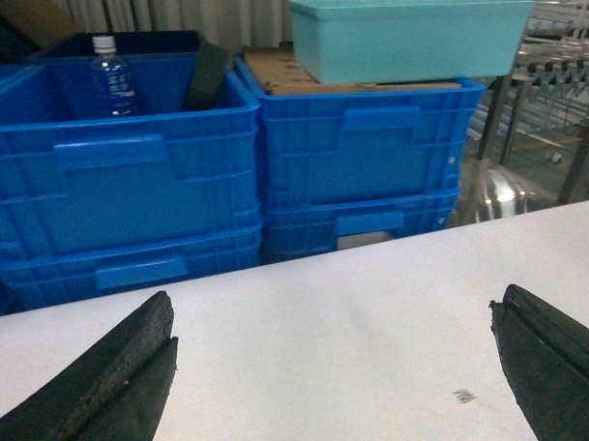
what depth is the big blue rectangular crate located at x=77, y=180 at
Measure in millimetres. Roughly is fine. 414
How far left or right of the fingertips is the big blue rectangular crate located at x=77, y=180 in millimetres? Roughly is fine. Positive means right. -247
